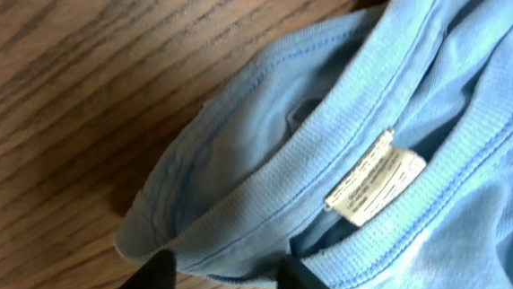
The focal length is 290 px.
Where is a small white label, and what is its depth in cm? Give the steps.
Position in the image: (390, 166)
Edges: (344, 216), (404, 149)
Size in pixels = sqrt((404 - 344)**2 + (216 - 149)**2) = 90 px
Real size ~ 2.8 cm
Distance from the camera = focal length * real size / size in pixels = 290 * 2.8 / 90 = 9.0 cm
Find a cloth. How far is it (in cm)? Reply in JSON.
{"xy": [402, 66], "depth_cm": 9.2}
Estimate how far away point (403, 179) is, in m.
0.092
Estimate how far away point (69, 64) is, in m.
0.107
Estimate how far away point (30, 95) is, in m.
0.108
